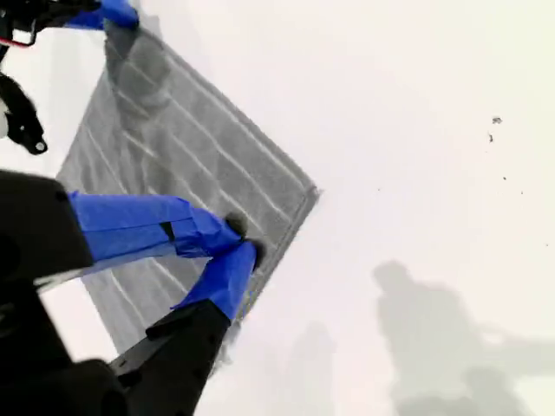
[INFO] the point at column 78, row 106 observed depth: 0.465 m
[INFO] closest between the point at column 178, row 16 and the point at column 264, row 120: The point at column 264, row 120
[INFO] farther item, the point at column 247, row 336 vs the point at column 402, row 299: The point at column 247, row 336
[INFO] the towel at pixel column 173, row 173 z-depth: 0.349 m
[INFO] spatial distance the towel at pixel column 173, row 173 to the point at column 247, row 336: 0.154 m
